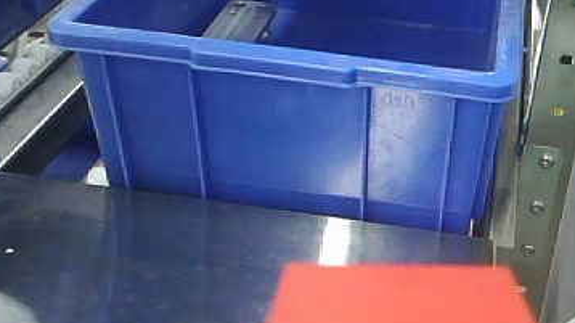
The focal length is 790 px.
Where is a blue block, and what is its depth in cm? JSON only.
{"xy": [363, 110], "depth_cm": 59.9}
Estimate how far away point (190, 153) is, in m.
0.65
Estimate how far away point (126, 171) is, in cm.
66.6
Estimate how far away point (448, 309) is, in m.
0.10
